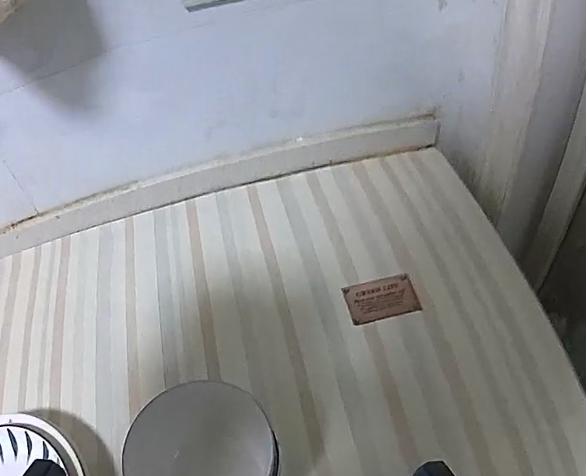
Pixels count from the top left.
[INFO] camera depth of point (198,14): 0.48 meters
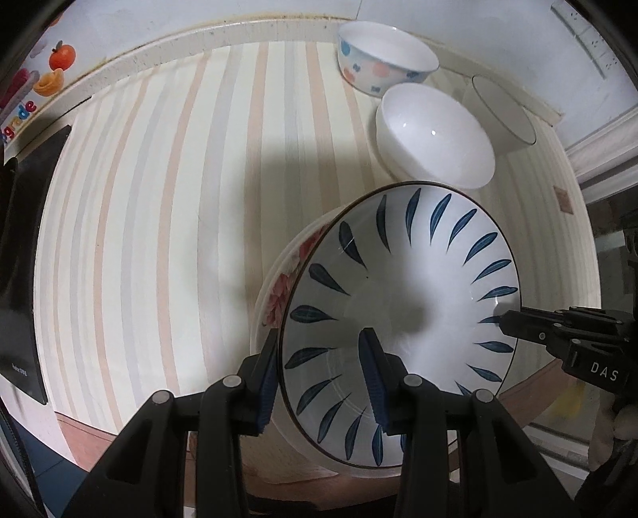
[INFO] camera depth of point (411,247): 0.16 meters
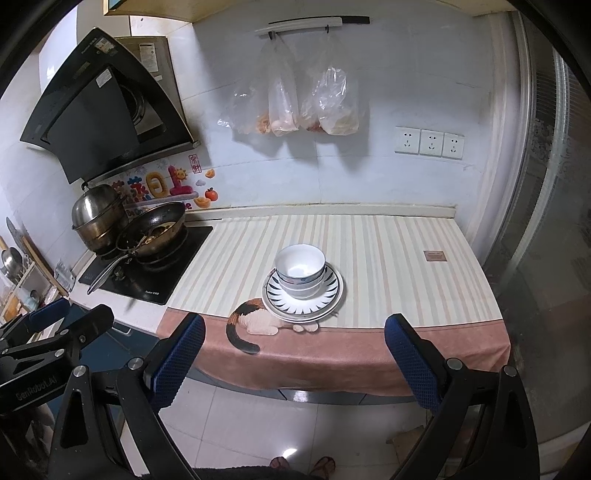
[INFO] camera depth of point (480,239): 0.66 meters
